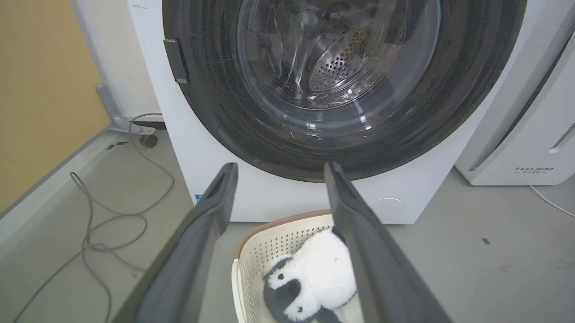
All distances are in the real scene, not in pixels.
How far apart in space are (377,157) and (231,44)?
1.058 feet

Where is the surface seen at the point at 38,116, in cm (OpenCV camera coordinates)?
(-79.1, -12.8, 66.4)

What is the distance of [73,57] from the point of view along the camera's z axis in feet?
2.486

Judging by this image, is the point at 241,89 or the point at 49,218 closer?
the point at 241,89

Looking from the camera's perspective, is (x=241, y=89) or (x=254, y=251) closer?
(x=241, y=89)

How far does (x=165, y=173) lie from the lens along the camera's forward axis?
83.0cm

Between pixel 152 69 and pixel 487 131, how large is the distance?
0.952 meters

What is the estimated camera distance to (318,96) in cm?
43.0

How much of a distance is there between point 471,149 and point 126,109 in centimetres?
144.6

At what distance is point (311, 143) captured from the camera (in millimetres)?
423

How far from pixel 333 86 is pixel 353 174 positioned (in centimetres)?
17.6

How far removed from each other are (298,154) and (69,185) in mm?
897

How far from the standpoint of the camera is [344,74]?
1.328 feet

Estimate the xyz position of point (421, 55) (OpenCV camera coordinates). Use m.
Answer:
(0.225, -0.166, 0.353)

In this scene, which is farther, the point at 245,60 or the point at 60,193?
the point at 60,193

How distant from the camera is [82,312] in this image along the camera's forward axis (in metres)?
0.466

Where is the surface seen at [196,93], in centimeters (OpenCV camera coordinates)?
(-14.1, -10.1, 35.3)

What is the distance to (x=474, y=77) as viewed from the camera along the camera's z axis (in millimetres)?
319

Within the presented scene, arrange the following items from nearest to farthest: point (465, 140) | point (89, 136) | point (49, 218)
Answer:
point (465, 140) < point (49, 218) < point (89, 136)

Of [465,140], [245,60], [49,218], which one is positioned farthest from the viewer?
[49,218]

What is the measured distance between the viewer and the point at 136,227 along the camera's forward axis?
0.645m

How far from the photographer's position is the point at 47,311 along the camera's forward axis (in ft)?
1.511

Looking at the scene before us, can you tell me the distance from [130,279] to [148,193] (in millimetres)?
298
